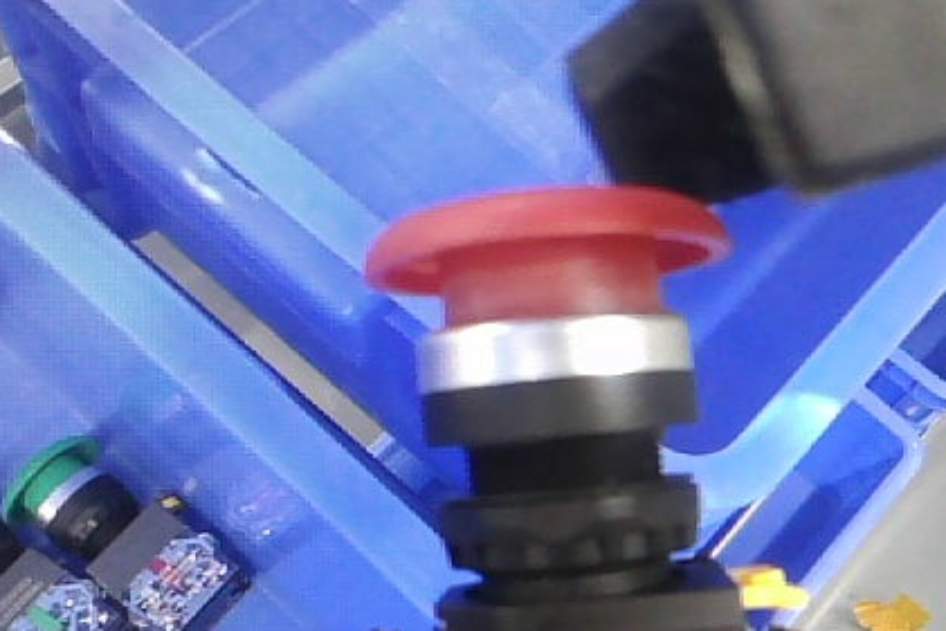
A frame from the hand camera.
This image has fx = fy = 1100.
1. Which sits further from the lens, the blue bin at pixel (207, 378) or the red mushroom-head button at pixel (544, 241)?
The blue bin
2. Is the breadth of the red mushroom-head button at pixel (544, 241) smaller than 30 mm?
Yes
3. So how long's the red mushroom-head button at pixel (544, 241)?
36 mm
